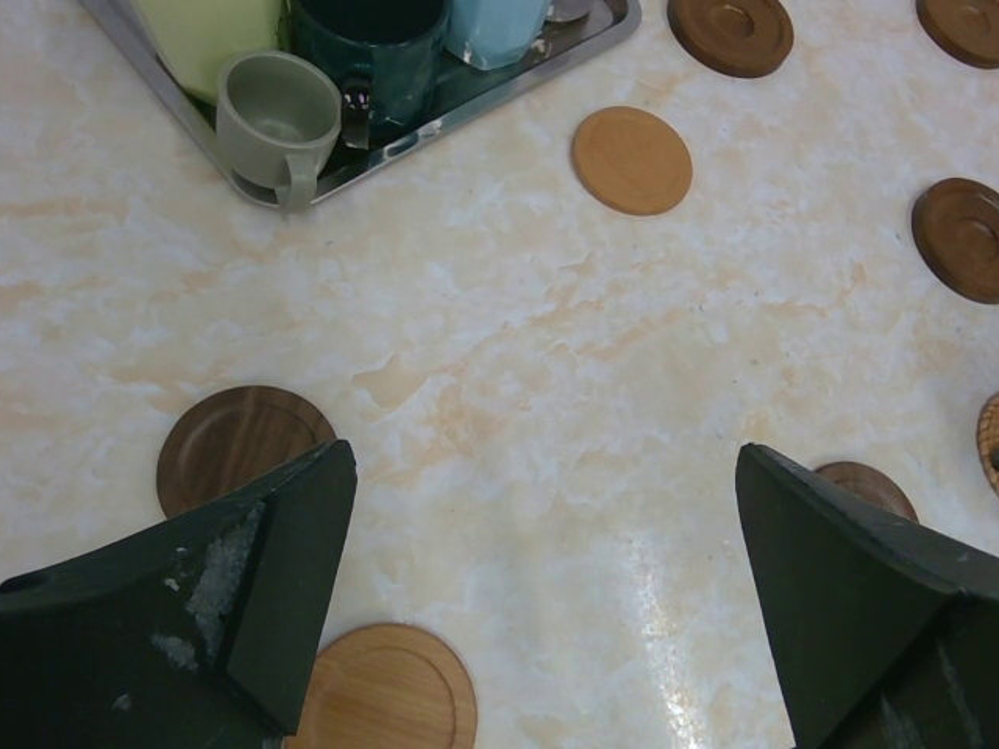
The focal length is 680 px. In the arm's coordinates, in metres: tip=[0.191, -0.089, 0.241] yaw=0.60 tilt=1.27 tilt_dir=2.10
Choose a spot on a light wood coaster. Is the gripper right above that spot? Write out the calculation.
Light wood coaster: pixel (391, 687)
Going straight down, the gripper lands at: (443, 575)
Offset right in the image ≈ -0.023 m
Offset up in the image ≈ -0.055 m
Image right, in the arm's axes = (cos(yaw), sin(yaw)) = (cos(0.60), sin(0.60)) = (0.825, 0.565)
Image up, in the arm's axes = (-sin(yaw), cos(yaw)) = (-0.565, 0.825)
Move = offset right × image right + offset up × image up = -0.023 × (0.825, 0.565) + (-0.055) × (-0.565, 0.825) = (0.012, -0.058) m
New position = tip + move = (0.191, -0.089) + (0.012, -0.058) = (0.203, -0.147) m
Length of the move = √(0.012² + (-0.058)²) = 0.059 m
Lined up (within 0.02 m)? 0.059 ≥ 0.02, so no
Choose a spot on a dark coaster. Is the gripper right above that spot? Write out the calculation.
Dark coaster: pixel (242, 445)
Going straight down, the gripper lands at: (443, 575)
Offset right in the image ≈ -0.109 m
Offset up in the image ≈ 0.062 m
Image right, in the arm's axes = (cos(yaw), sin(yaw)) = (cos(0.60), sin(0.60)) = (0.825, 0.565)
Image up, in the arm's axes = (-sin(yaw), cos(yaw)) = (-0.565, 0.825)
Move = offset right × image right + offset up × image up = -0.109 × (0.825, 0.565) + 0.062 × (-0.565, 0.825) = (-0.125, -0.010) m
New position = tip + move = (0.191, -0.089) + (-0.125, -0.010) = (0.066, -0.099) m
Length of the move = √((-0.125)² + (-0.010)²) = 0.125 m
Lined up (within 0.02 m)? 0.125 ≥ 0.02, so no
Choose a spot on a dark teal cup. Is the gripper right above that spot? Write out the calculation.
Dark teal cup: pixel (375, 55)
Going straight down, the gripper lands at: (443, 575)
Offset right in the image ≈ -0.061 m
Offset up in the image ≈ 0.263 m
Image right, in the arm's axes = (cos(yaw), sin(yaw)) = (cos(0.60), sin(0.60)) = (0.825, 0.565)
Image up, in the arm's axes = (-sin(yaw), cos(yaw)) = (-0.565, 0.825)
Move = offset right × image right + offset up × image up = -0.061 × (0.825, 0.565) + 0.263 × (-0.565, 0.825) = (-0.199, 0.183) m
New position = tip + move = (0.191, -0.089) + (-0.199, 0.183) = (-0.008, 0.094) m
Length of the move = √((-0.199)² + 0.183²) = 0.270 m
Lined up (within 0.02 m)? 0.270 ≥ 0.02, so no
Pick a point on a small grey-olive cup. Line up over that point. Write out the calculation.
Small grey-olive cup: pixel (277, 117)
Going straight down, the gripper lands at: (443, 575)
Offset right in the image ≈ -0.117 m
Offset up in the image ≈ 0.254 m
Image right, in the arm's axes = (cos(yaw), sin(yaw)) = (cos(0.60), sin(0.60)) = (0.825, 0.565)
Image up, in the arm's axes = (-sin(yaw), cos(yaw)) = (-0.565, 0.825)
Move = offset right × image right + offset up × image up = -0.117 × (0.825, 0.565) + 0.254 × (-0.565, 0.825) = (-0.240, 0.143) m
New position = tip + move = (0.191, -0.089) + (-0.240, 0.143) = (-0.049, 0.054) m
Length of the move = √((-0.240)² + 0.143²) = 0.279 m
Lined up before moving (within 0.02 m)? 0.279 ≥ 0.02, so no
